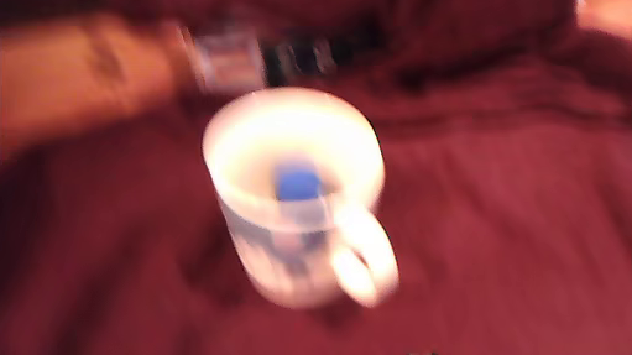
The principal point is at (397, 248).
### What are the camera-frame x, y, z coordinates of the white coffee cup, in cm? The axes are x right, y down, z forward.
(-4.6, 0.1, 27.2)

